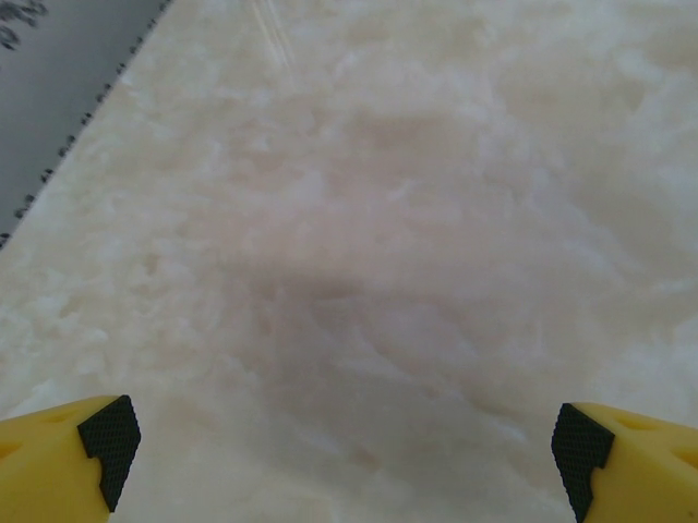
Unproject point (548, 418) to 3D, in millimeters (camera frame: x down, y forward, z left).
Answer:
(56, 154, -75)

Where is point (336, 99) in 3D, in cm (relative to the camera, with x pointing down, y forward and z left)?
(-9.8, 25.2, 0.3)

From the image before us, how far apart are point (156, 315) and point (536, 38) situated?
25.4 centimetres

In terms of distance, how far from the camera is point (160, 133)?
27.3 cm

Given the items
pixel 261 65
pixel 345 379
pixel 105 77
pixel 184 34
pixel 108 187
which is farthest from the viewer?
pixel 105 77

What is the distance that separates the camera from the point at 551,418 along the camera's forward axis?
0.154m

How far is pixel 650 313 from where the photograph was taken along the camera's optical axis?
16.2 centimetres

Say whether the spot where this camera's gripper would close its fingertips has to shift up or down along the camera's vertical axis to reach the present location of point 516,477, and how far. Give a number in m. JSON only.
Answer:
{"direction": "down", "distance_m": 0.040}

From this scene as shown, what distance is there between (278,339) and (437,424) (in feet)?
0.249

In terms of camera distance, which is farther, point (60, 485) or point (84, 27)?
point (84, 27)

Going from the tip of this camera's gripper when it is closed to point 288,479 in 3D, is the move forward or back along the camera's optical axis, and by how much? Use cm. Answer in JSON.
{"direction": "forward", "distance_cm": 7.0}

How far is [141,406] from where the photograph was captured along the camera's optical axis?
190 mm

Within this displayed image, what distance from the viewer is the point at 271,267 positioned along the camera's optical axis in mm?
209

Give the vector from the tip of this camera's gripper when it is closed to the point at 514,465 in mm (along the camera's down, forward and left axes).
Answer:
(36, 56, -60)

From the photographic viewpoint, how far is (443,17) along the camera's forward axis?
0.265 meters

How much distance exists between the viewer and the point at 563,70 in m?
0.225

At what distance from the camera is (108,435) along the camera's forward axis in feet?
0.279

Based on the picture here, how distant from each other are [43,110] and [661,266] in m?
0.388

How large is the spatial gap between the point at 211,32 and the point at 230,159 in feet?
0.434

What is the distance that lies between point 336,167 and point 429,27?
0.380ft

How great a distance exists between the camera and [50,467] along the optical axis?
0.069 m

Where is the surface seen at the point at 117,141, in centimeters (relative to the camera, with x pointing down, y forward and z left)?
(-8.2, 28.0, 14.8)

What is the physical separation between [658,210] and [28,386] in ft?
0.986

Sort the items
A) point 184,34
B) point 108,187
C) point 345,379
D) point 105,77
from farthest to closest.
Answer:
point 105,77, point 184,34, point 108,187, point 345,379

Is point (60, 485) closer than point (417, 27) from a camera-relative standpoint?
Yes

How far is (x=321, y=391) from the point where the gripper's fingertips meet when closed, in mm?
85

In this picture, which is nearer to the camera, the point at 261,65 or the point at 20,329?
the point at 20,329
